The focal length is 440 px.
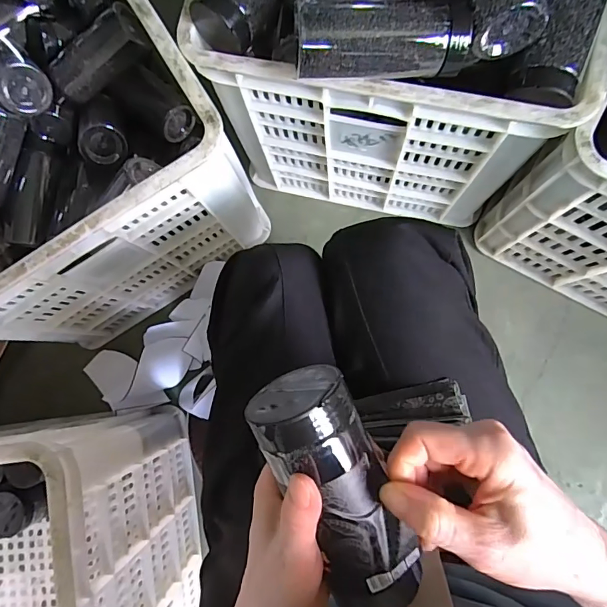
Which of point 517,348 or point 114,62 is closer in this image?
point 114,62

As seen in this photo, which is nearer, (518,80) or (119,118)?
(518,80)

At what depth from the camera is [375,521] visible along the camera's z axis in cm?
26.4

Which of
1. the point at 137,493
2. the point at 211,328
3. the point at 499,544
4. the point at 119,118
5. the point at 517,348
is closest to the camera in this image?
the point at 499,544

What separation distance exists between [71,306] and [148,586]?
38.4 cm

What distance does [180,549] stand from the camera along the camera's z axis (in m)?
0.664

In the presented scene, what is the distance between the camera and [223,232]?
687 millimetres

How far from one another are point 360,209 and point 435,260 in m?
0.375

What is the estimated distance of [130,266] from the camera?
1.986ft

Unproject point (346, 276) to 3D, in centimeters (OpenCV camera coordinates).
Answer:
(4.2, -2.6, 43.4)

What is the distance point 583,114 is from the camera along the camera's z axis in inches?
16.45

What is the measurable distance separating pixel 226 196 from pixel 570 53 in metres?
0.400

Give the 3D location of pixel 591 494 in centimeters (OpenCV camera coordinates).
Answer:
(44.8, 29.7, 69.8)

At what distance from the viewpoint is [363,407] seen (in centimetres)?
40.7

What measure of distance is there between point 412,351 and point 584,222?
0.299m

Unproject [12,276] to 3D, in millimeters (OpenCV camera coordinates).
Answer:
(-299, -28, 446)

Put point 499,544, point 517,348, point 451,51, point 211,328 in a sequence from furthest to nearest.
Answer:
point 517,348 → point 211,328 → point 451,51 → point 499,544

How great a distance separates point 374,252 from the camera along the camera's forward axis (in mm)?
422

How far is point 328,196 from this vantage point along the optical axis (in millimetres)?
768

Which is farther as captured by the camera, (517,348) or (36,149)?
(517,348)

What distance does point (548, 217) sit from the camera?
55.4cm

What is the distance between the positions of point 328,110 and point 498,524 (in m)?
0.439

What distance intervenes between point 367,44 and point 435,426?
329mm
